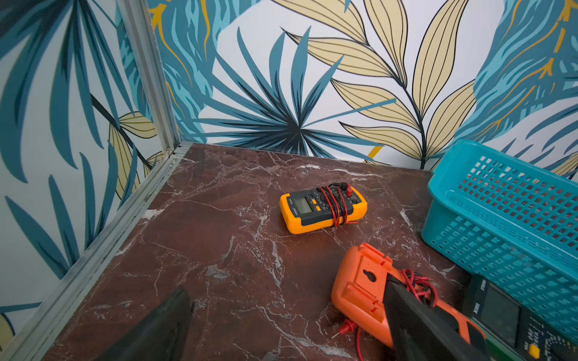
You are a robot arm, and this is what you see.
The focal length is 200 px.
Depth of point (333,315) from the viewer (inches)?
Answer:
Depth: 10.1 in.
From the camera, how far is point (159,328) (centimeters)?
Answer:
Close to 7.4 cm.
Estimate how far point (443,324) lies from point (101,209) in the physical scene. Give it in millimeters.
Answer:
The distance is about 466 mm.
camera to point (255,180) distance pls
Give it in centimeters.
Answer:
41.9 cm from the camera.
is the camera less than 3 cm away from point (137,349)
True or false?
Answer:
False.
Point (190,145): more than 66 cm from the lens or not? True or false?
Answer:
False.
